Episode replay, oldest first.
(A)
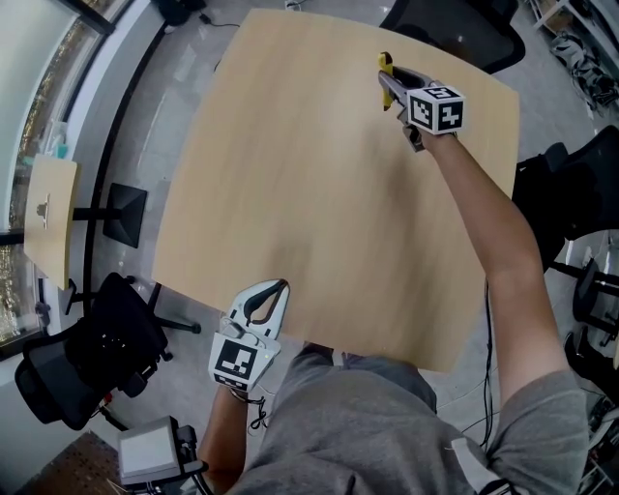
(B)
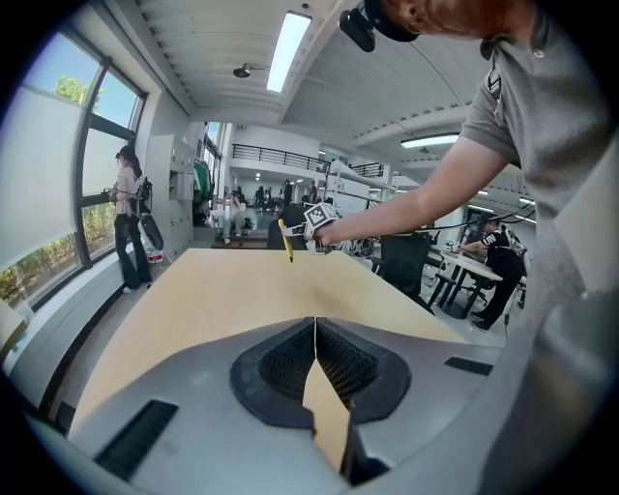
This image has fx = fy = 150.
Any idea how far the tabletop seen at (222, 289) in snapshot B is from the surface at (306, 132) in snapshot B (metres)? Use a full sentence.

The vector from the tabletop seen at (222, 289) in snapshot B to the surface at (306, 132) in snapshot B has a length of 3.71 metres.

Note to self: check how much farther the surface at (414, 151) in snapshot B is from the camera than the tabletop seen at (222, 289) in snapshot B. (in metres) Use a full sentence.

The distance from the camera to the surface at (414, 151) in snapshot B exceeds that to the tabletop seen at (222, 289) in snapshot B by 2.49 metres.

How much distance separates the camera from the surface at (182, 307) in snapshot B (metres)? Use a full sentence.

The surface at (182, 307) in snapshot B is at a depth of 0.32 metres.

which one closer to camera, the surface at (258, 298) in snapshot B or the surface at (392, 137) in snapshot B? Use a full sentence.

Looking at the surface at (258, 298) in snapshot B and the surface at (392, 137) in snapshot B, what sits nearer the lens is the surface at (258, 298) in snapshot B.

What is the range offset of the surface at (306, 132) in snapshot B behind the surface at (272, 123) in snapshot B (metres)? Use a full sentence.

The camera's distance to the surface at (306, 132) in snapshot B is greater than its distance to the surface at (272, 123) in snapshot B by 0.42 metres.

